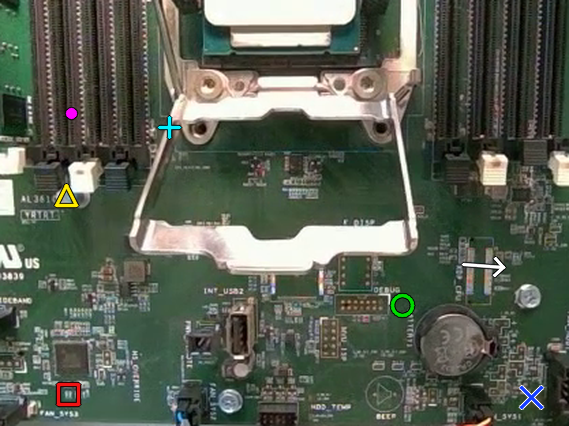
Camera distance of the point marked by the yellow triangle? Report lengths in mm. About 164 mm.
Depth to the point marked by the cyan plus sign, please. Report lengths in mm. About 165 mm.
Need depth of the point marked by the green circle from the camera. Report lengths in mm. About 168 mm.
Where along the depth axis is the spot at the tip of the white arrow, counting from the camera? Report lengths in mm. About 164 mm.
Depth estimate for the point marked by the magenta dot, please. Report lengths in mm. About 165 mm.
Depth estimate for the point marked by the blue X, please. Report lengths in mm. About 168 mm.
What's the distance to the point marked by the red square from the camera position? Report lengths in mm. About 180 mm.
